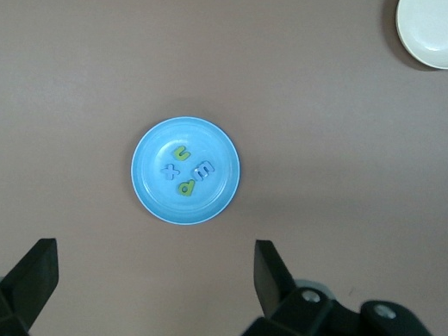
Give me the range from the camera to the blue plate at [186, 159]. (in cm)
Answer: 63.2 cm
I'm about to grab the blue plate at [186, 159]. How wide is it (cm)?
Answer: 19.7 cm
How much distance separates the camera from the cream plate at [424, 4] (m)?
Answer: 0.625 m
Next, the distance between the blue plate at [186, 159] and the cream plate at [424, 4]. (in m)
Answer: 0.536 m
